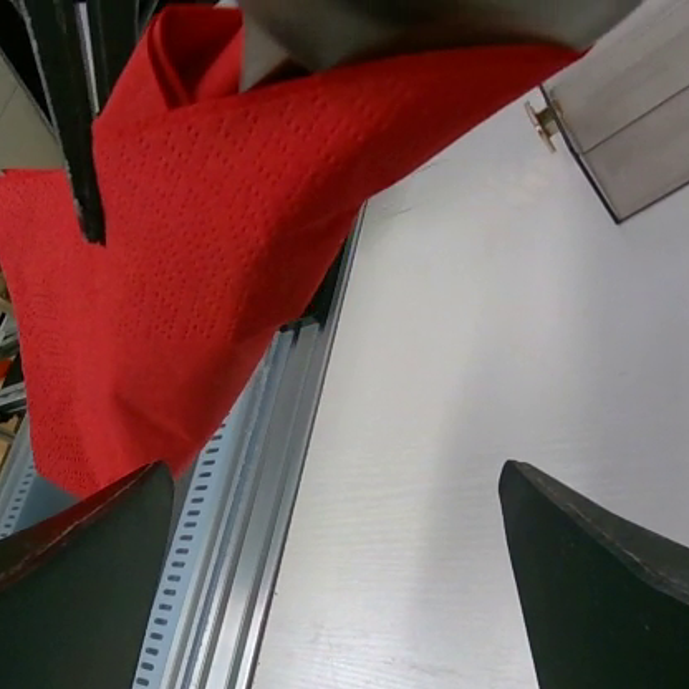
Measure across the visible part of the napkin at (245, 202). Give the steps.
Actual size ~ 4.8 cm
Edges: (117, 79), (322, 276)
Size in the image = sqrt((322 - 117)**2 + (276 - 79)**2) = 284 px
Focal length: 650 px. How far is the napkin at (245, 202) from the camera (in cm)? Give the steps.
Distance from the camera = focal length * actual size / size in the image = 650 * 4.8 / 284 = 11.0 cm
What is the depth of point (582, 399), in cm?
34.9
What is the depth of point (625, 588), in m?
0.088
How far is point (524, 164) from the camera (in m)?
0.462
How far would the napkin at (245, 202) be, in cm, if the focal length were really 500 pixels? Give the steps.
Distance from the camera = focal length * actual size / size in the image = 500 * 4.8 / 284 = 8.5 cm
